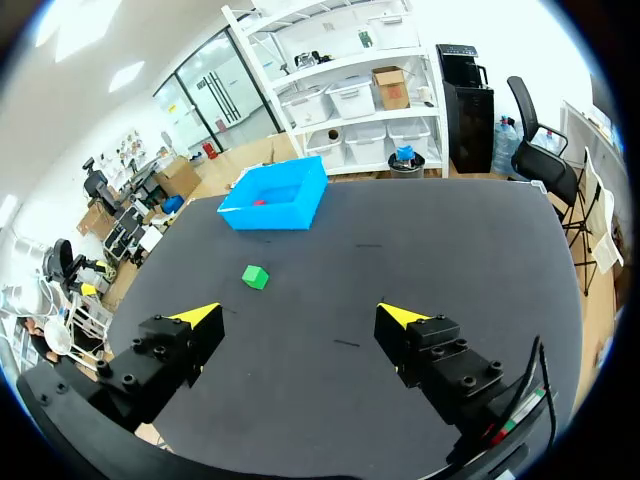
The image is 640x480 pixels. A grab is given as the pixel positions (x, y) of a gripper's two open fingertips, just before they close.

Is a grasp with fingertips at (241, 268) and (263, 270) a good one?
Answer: No

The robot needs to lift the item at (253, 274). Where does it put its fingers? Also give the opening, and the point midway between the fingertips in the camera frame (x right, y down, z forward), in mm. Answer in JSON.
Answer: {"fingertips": [[252, 290], [265, 269]], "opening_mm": 47, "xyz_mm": [-87, 83, 366]}

